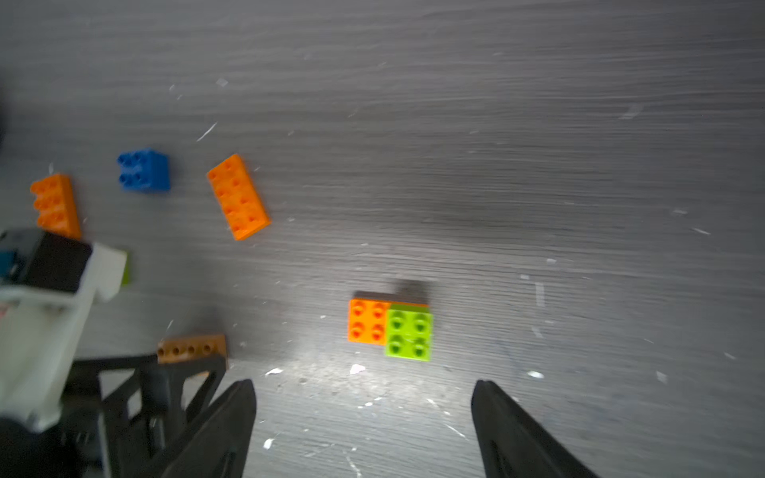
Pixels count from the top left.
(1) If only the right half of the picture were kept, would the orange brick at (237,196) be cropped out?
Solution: Yes.
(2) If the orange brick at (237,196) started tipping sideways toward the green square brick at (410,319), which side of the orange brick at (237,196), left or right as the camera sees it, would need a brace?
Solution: Right.
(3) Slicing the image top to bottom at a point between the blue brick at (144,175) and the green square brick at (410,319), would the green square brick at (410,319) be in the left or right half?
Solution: Right.
